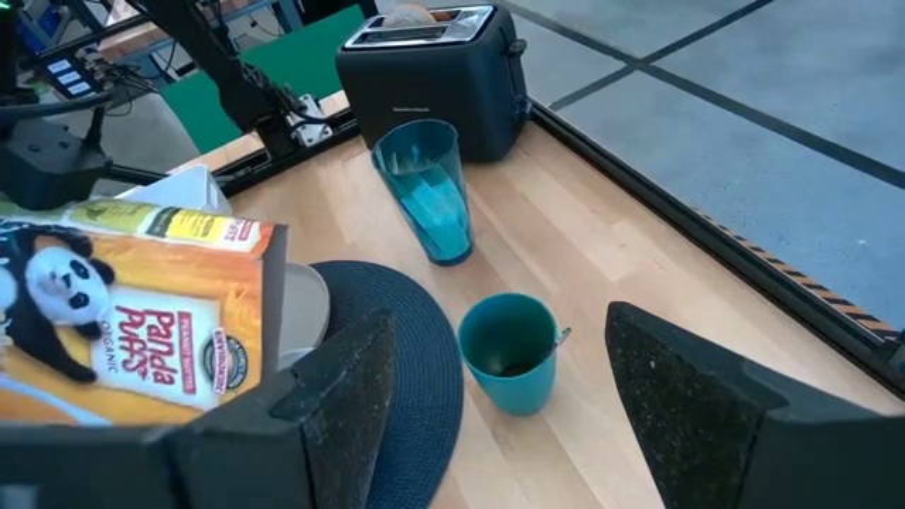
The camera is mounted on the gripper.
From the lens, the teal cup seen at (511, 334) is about 0.41 metres away.
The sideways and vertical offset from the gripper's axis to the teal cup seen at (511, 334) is 0.04 metres to the right and 0.16 metres down.
